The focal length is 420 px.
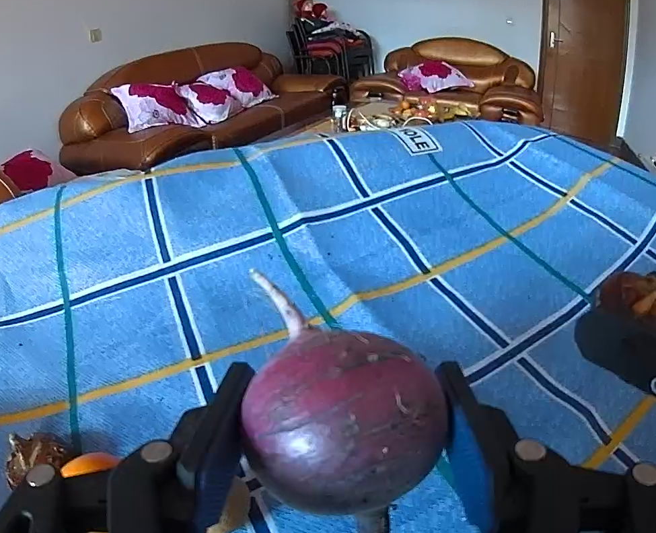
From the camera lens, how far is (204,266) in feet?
0.87

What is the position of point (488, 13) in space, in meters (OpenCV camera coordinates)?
(1.503, -2.414, 3.153)

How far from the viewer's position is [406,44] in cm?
360.7

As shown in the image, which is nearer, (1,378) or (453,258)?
(1,378)

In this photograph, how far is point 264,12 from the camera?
3.39 m

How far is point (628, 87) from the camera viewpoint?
2.96 metres

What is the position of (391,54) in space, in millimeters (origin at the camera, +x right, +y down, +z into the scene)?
(583, -1986, 3454)

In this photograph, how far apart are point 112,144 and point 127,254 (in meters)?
2.01

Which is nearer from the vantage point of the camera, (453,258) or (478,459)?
(478,459)

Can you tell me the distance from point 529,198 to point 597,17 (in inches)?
161.37

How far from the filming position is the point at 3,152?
5.809 ft

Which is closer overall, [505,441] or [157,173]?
[505,441]

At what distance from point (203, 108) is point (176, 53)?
2.456 feet

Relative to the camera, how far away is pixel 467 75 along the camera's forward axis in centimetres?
300.5

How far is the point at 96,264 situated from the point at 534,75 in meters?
3.87

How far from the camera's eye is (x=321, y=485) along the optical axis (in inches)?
3.06

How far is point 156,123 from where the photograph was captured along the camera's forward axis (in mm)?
2015
